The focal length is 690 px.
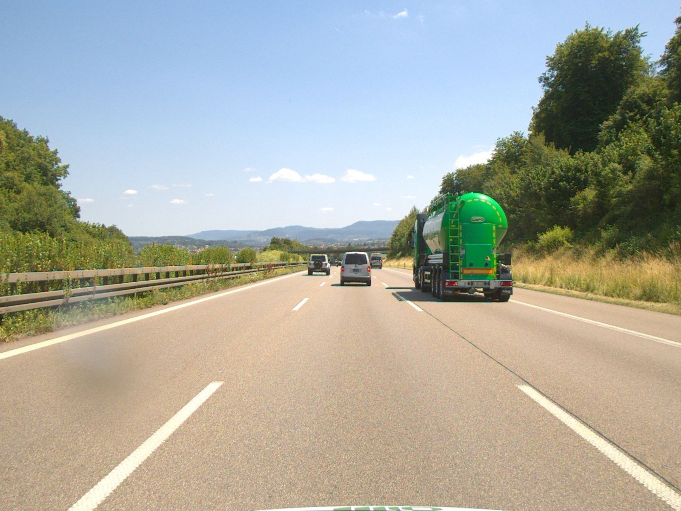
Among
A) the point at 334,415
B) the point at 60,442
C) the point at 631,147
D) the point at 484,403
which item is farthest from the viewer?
the point at 631,147

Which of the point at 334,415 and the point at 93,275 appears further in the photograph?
the point at 93,275

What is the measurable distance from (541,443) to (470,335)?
7.79 meters

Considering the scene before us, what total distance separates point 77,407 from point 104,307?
432 inches

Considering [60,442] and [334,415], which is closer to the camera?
[60,442]

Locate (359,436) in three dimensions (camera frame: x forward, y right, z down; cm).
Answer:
(584, 16, 146)

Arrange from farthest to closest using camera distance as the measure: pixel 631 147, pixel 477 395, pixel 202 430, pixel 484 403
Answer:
pixel 631 147, pixel 477 395, pixel 484 403, pixel 202 430

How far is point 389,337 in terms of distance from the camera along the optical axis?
1329cm

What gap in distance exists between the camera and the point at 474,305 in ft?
74.0

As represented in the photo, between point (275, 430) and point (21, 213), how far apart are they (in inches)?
2985

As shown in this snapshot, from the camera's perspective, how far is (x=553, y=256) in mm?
46118

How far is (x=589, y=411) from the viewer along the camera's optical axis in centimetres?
689

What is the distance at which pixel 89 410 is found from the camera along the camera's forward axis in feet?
22.3

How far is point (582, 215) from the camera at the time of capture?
50370 millimetres

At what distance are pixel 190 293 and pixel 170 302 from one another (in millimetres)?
3377

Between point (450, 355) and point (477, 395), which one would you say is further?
point (450, 355)

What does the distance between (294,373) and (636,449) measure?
15.5 feet

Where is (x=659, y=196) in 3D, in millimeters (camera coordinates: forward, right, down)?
(39229, 18348, -3267)

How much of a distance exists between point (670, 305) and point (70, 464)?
19542 mm

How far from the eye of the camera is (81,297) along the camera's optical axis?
55.1 ft

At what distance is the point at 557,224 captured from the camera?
55.8 meters

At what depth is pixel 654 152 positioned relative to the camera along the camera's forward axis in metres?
39.1

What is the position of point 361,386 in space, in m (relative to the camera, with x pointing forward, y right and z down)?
(8.14, 0.25, 1.48)
